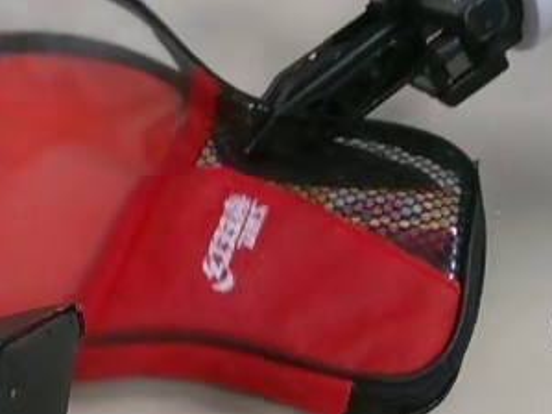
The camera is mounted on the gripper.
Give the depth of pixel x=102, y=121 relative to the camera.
0.30 m

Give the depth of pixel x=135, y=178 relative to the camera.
0.28 m

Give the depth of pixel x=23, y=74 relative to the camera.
0.31 m

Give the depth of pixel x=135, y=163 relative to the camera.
0.29 m

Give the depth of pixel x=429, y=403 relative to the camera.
0.23 m

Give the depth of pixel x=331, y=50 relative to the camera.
0.28 m

